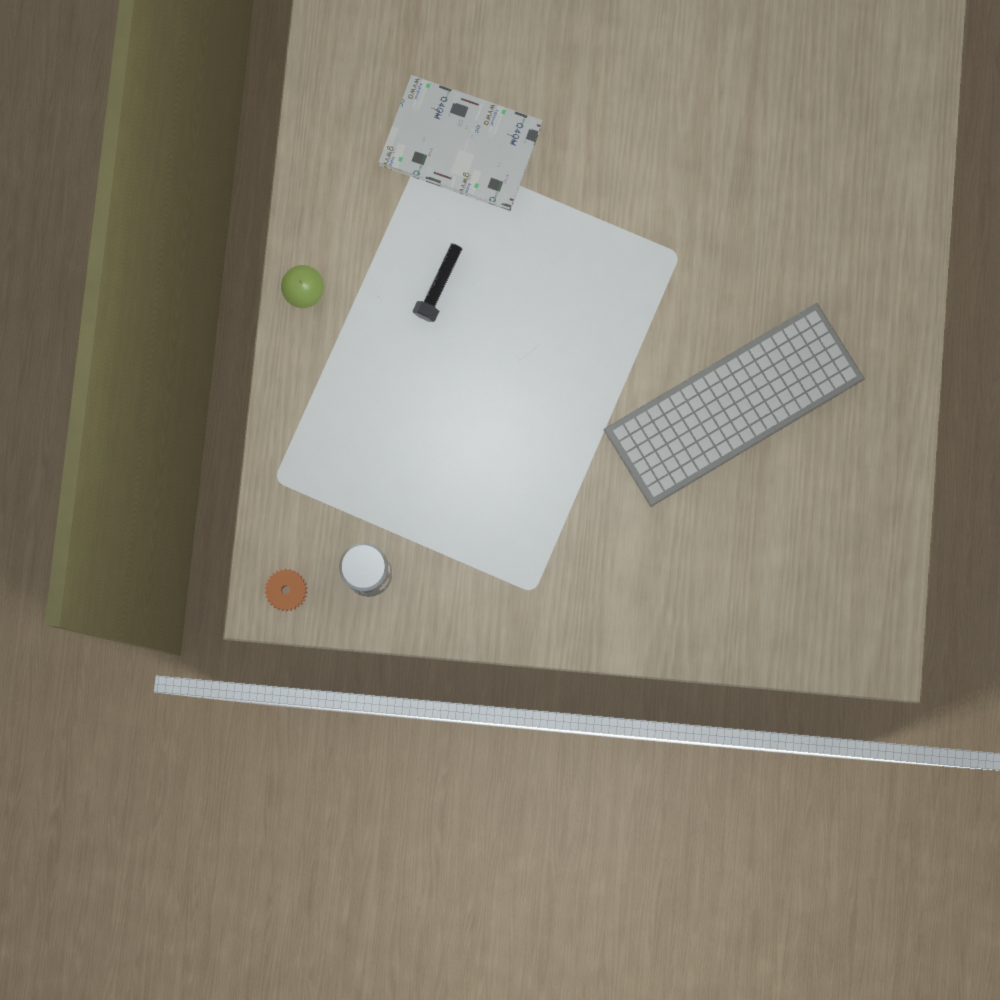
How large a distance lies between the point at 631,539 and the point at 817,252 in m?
0.498

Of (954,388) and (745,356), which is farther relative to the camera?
(954,388)

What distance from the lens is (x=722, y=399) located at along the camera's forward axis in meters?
2.746

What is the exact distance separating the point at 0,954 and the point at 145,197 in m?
1.434

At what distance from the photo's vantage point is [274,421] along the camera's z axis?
2.762 m

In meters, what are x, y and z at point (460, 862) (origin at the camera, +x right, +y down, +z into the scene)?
(-0.071, 0.647, 3.443)

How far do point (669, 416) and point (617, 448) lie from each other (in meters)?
0.087

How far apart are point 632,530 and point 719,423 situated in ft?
0.643

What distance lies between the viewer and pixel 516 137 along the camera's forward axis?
2.792 metres

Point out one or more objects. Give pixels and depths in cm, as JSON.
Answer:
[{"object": "book", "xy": [460, 142], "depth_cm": 279.1}, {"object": "keyboard", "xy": [733, 404], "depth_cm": 274.8}]

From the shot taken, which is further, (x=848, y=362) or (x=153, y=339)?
(x=153, y=339)

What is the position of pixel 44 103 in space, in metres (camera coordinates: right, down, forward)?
(-0.853, -0.742, 3.611)

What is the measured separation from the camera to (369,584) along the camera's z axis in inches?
102.83

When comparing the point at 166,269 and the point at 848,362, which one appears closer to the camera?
the point at 848,362

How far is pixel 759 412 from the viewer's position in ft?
9.001

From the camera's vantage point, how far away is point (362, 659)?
3.486 metres

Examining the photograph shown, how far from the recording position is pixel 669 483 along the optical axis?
2.732 meters

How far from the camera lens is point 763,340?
275.9 centimetres
